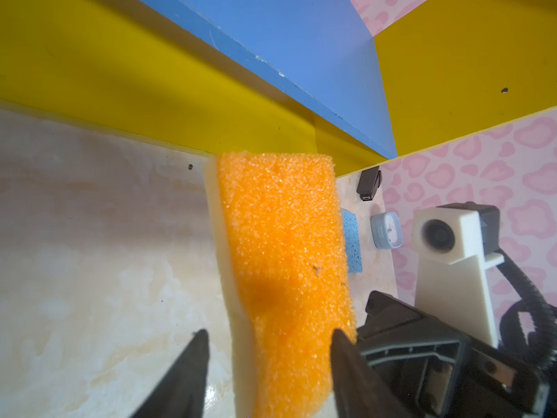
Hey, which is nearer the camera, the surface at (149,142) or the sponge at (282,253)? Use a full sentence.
Between the surface at (149,142) and the sponge at (282,253), the lens is nearest to the sponge at (282,253).

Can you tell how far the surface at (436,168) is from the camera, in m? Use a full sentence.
The range from the camera to the surface at (436,168) is 0.735 m.

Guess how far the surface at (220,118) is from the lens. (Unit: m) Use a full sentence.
From the lens, the surface at (220,118) is about 0.286 m away.

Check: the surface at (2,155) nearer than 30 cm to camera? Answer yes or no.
yes

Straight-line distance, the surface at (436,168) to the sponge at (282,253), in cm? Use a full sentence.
Measured point to point, the surface at (436,168) and the sponge at (282,253) are 79.7 cm apart.

